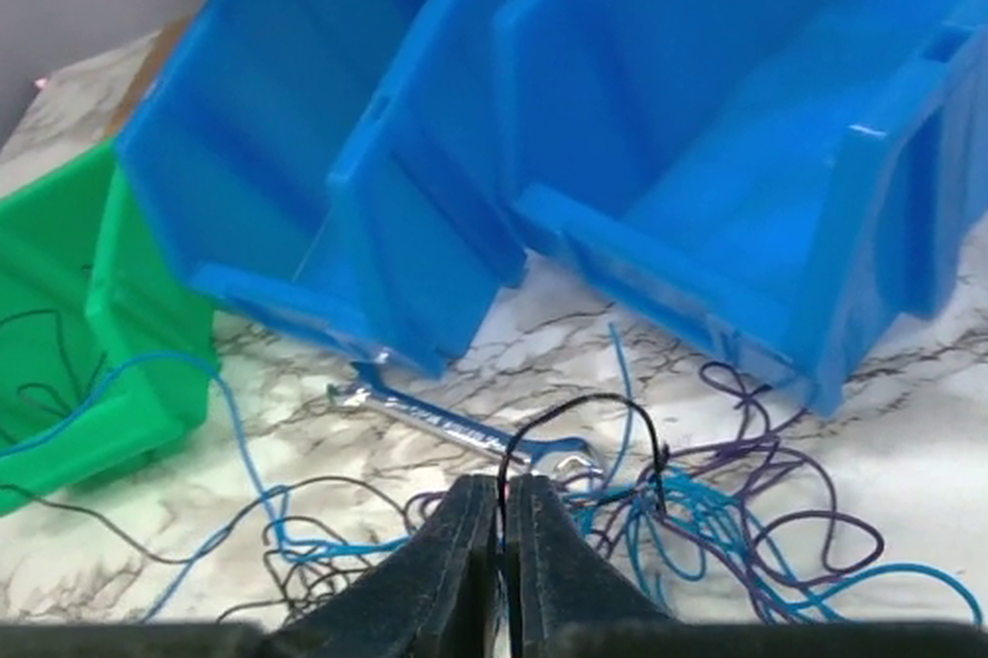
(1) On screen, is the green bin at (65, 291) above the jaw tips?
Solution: Yes.
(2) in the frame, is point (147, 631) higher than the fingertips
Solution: No.
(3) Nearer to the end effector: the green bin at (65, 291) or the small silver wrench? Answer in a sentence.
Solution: The small silver wrench is closer.
